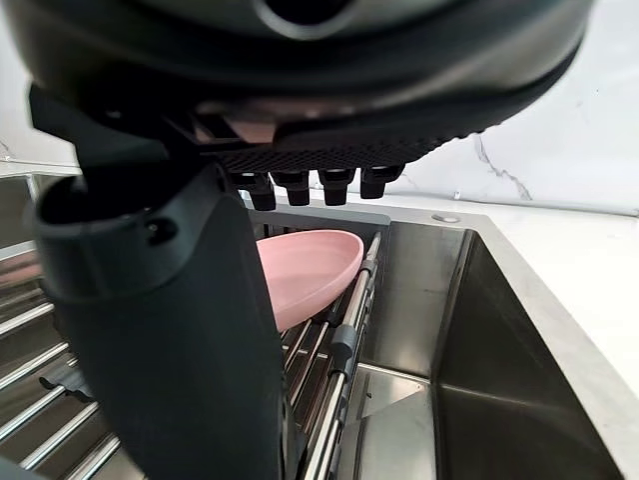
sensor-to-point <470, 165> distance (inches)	15.5
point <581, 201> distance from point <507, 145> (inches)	4.5
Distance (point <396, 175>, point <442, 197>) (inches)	12.7
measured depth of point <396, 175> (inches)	5.0
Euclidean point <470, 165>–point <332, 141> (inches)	15.3
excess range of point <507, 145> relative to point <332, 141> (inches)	12.2
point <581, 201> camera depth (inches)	14.6
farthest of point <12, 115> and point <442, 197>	point <12, 115>
